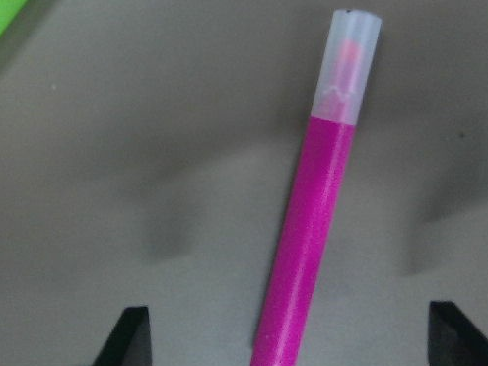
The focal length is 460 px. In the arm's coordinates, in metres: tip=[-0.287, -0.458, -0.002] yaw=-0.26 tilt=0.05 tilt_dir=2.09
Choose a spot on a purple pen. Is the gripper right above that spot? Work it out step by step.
Purple pen: at (354, 31)
Where the gripper would land: (286, 315)
Error right in the image ≈ 0.023 m
Error up in the image ≈ 0.096 m
Image right, in the arm's axes = (cos(yaw), sin(yaw)) = (cos(-0.26), sin(-0.26)) = (0.966, -0.257)
Image up, in the arm's axes = (-sin(yaw), cos(yaw)) = (0.257, 0.966)
Move = error right × image right + error up × image up = 0.023 × (0.966, -0.257) + 0.096 × (0.257, 0.966) = (0.047, 0.087) m
New position = tip + move = (-0.287, -0.458) + (0.047, 0.087) = (-0.240, -0.371) m
Distance to move = √(0.047² + 0.087²) = 0.099 m
Lined up (within 0.02 m)? 0.099 ≥ 0.02, so no
